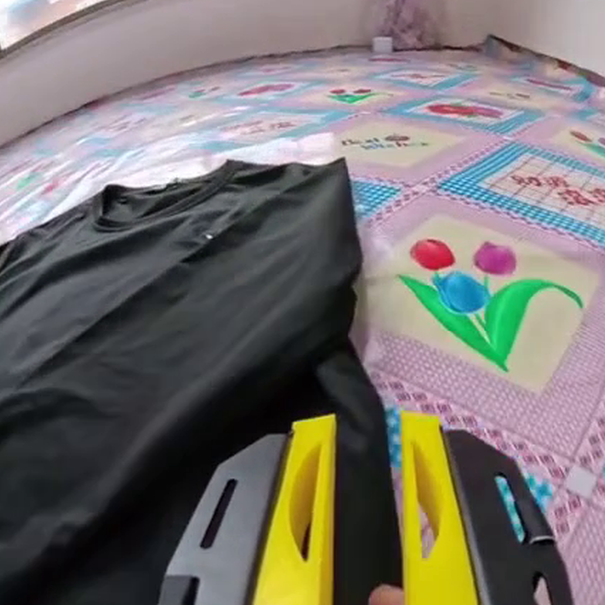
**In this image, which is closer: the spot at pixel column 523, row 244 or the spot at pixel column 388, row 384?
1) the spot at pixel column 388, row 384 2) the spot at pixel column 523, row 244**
1) the spot at pixel column 388, row 384

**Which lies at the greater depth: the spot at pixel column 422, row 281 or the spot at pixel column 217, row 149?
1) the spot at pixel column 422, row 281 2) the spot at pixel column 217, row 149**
2) the spot at pixel column 217, row 149

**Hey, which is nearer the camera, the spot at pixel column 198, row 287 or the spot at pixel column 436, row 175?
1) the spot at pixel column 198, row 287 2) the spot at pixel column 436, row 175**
1) the spot at pixel column 198, row 287

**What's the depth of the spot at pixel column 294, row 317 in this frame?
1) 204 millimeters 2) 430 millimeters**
2) 430 millimeters

